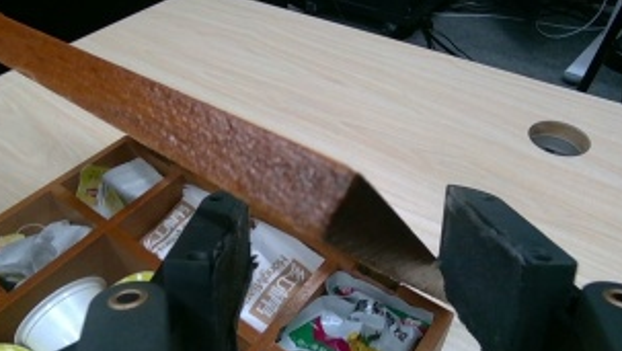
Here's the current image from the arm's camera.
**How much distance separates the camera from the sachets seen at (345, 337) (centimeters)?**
21.3 centimeters, roughly.

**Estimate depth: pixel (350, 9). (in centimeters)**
Approximately 173.9 centimeters.

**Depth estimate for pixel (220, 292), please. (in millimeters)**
It's roughly 73 millimeters from the lens.

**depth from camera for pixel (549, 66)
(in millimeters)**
I'd estimate 1635 millimeters.

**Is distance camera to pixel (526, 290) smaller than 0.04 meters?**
nope

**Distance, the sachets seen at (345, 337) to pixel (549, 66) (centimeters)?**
Just about 172.3 centimeters.

